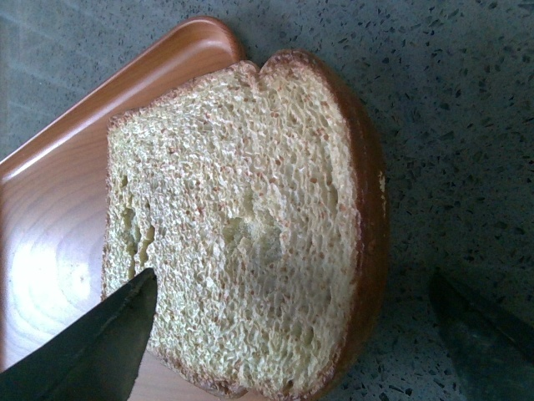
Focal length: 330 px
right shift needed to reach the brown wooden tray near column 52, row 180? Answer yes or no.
no
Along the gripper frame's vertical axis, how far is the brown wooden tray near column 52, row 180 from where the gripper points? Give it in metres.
Shift 0.035 metres down.
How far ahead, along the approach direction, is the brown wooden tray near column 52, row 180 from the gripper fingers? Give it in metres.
Looks like 0.140 metres.
